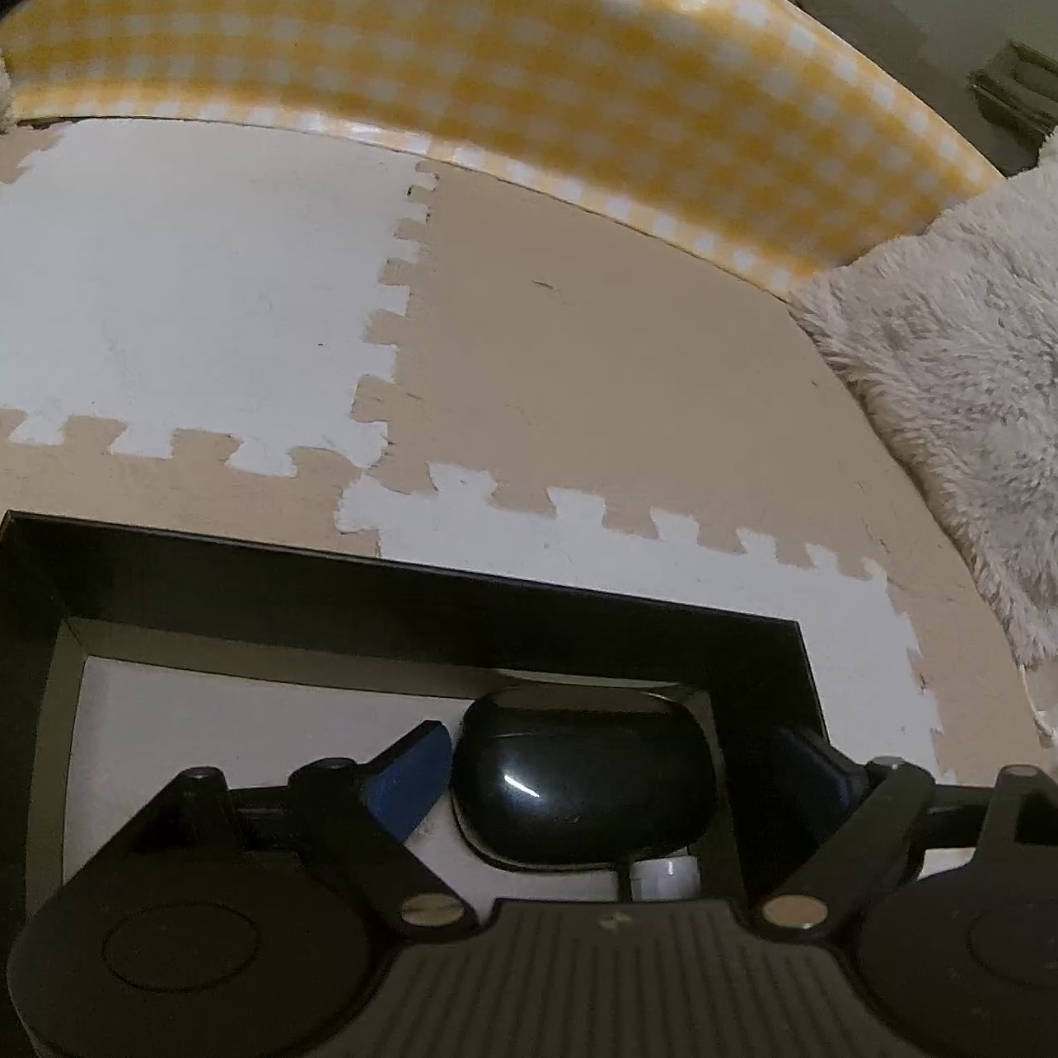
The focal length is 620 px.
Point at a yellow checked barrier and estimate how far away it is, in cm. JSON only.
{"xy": [533, 111], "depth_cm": 31.8}
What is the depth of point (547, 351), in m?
0.28
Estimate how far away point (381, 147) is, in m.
0.32
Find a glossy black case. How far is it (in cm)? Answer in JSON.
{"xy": [582, 791], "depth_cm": 14.9}
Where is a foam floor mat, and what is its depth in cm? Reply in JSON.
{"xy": [615, 358], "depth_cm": 30.9}
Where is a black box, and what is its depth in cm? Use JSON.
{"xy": [418, 589], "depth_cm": 12.5}
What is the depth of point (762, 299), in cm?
45.6
